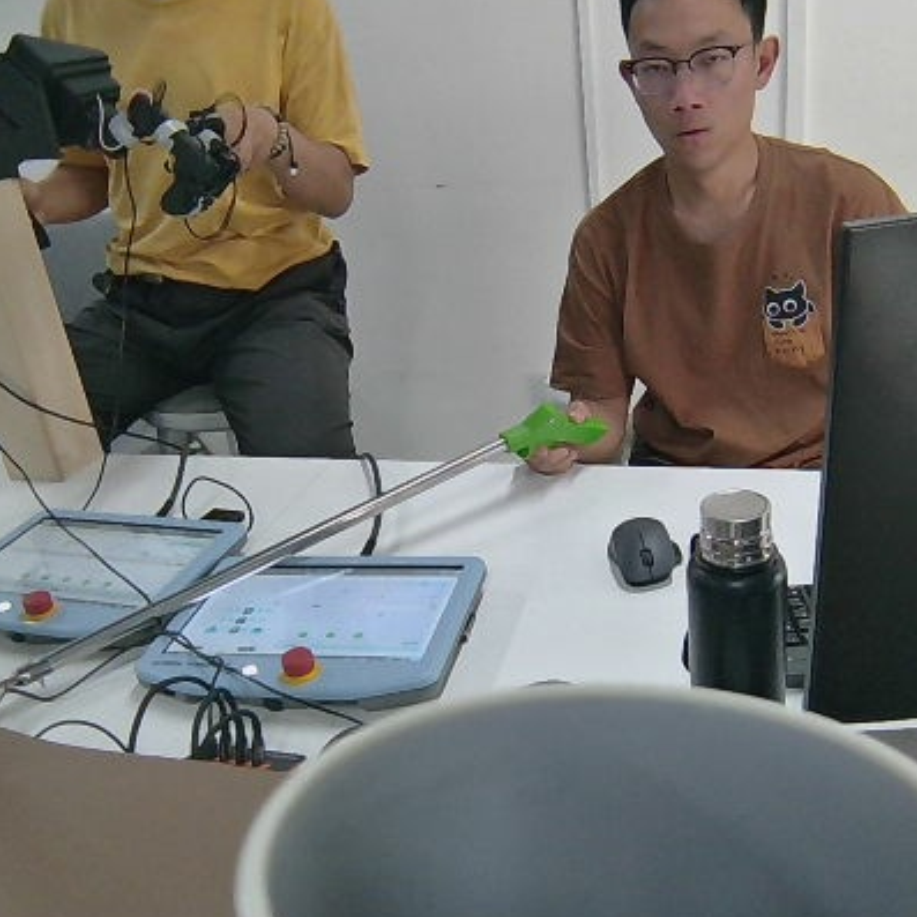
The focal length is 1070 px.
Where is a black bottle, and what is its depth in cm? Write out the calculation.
Location: (737, 571)
Edge pixels: (689, 594), (783, 596)
Apparent size = √((783 − 689)² + (596 − 594)²) = 94 px
True size ≈ 6.5 cm
Depth = focal length × true size ÷ apparent size = 1070 × 6.5 ÷ 94 = 74.0 cm
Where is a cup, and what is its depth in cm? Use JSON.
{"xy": [548, 881], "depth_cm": 15.5}
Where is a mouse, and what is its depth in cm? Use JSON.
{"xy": [640, 548], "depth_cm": 109.2}
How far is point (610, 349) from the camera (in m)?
1.573
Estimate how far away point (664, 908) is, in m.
0.154
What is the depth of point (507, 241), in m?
2.502
